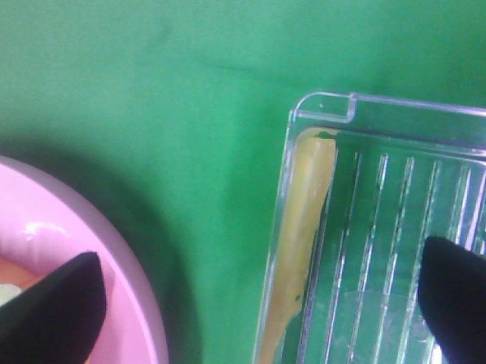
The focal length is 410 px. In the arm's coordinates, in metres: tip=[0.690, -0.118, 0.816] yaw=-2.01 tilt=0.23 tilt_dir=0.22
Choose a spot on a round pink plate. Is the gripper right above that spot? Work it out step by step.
Round pink plate: pixel (43, 223)
Where the gripper would land: (273, 204)
Gap right in the image ≈ -0.118 m
Gap up in the image ≈ -0.016 m
Image right, in the arm's axes = (cos(yaw), sin(yaw)) = (cos(-2.01), sin(-2.01)) = (-0.425, -0.905)
Image up, in the arm's axes = (-sin(yaw), cos(yaw)) = (0.905, -0.425)
Move = gap right × image right + gap up × image up = -0.118 × (-0.425, -0.905) + (-0.016) × (0.905, -0.425) = (0.036, 0.114) m
New position = tip + move = (0.690, -0.118) + (0.036, 0.114) = (0.726, -0.004) m
Distance to move = √(0.036² + 0.114²) = 0.120 m
Lined up (within 0.02 m)? 0.120 ≥ 0.02, so no
